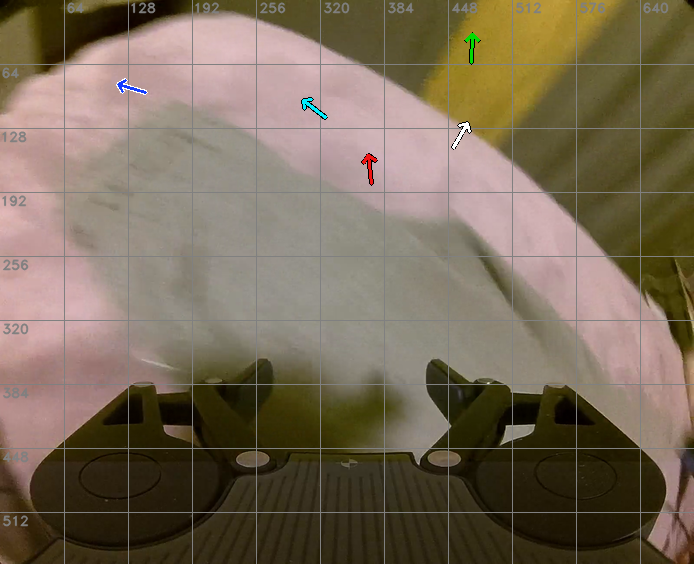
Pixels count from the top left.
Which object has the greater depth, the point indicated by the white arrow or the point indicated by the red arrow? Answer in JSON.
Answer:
{"value": "point indicated by the white arrow"}
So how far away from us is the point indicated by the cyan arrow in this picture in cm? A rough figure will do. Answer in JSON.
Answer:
{"value_cm": 34}
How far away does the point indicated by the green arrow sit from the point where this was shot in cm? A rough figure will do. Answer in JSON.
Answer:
{"value_cm": 75}
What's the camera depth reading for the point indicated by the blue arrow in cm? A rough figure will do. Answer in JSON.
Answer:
{"value_cm": 26}
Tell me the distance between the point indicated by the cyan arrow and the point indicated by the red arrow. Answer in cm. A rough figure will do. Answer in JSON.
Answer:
{"value_cm": 11}
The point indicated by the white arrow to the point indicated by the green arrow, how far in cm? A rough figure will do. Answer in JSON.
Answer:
{"value_cm": 35}
